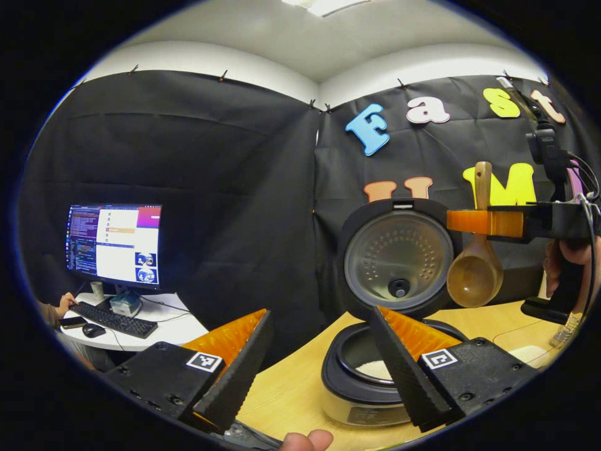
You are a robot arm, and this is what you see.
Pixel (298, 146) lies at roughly 105.7cm from the camera.
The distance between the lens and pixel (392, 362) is 7.7cm.
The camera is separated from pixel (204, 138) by 72.1cm.
